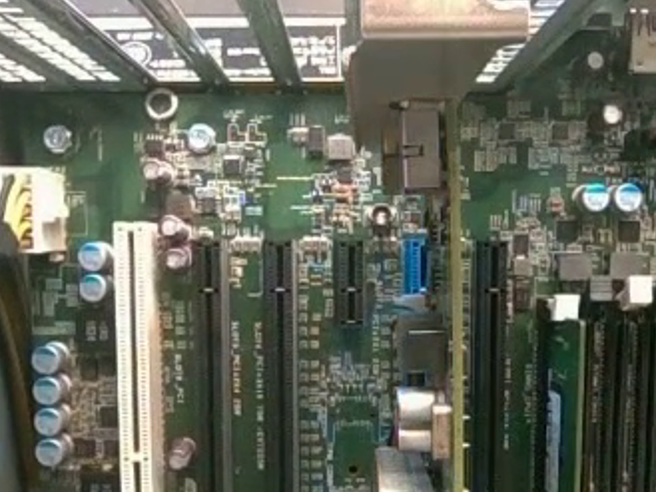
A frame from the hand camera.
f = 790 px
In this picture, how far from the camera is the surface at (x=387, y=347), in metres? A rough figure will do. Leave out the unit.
0.23
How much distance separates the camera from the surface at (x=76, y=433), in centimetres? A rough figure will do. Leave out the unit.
24
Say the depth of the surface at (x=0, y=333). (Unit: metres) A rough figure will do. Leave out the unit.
0.23
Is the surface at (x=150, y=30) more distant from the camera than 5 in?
yes
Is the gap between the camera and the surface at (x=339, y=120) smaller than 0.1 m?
no
